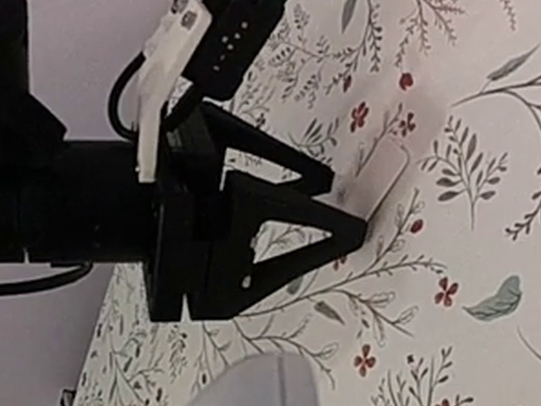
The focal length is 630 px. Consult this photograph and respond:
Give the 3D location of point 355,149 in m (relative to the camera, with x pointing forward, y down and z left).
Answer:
(0.336, -0.029, -0.046)

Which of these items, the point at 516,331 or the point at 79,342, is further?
the point at 79,342

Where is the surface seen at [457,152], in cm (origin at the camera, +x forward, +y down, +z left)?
(26.5, -2.3, -8.2)

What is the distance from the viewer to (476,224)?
0.24 meters

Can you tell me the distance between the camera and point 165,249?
0.24 meters

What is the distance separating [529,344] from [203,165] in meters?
0.15

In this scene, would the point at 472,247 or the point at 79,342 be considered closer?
the point at 472,247

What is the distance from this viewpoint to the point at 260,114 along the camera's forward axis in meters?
0.46

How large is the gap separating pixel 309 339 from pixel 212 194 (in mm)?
104

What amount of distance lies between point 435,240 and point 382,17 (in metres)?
0.15

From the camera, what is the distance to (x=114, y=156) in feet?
0.86

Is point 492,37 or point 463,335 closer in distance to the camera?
point 463,335

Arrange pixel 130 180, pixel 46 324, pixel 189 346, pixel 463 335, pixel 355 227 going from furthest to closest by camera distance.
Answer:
1. pixel 46 324
2. pixel 189 346
3. pixel 355 227
4. pixel 130 180
5. pixel 463 335

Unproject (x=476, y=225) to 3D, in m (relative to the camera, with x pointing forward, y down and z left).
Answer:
(0.242, 0.008, -0.083)

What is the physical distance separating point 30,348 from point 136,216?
0.55 metres

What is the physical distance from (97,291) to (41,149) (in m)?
0.53

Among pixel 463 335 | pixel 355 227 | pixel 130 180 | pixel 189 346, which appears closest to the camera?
pixel 463 335

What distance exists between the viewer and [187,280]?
25.6cm

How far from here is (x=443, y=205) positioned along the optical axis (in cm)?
26.3

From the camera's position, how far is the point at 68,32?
68.7 centimetres

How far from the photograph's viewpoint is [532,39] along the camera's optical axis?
0.24 m

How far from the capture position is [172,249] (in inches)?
9.68

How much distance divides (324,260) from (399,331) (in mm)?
50
